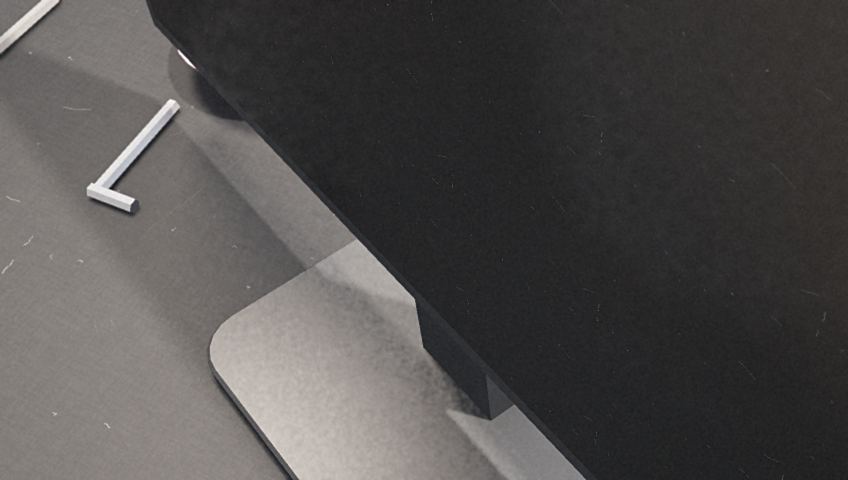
1. From where this photo was taken, how far away is the hex key seen at (128, 159)?
Around 723mm.
2. Compute the depth of the surface at (224, 111) in camera coordinates.
Estimated at 749mm.
3. Guess how far the surface at (481, 77) is from the lens.
368mm from the camera.
4. depth of the surface at (825, 475)
Maybe 320mm.
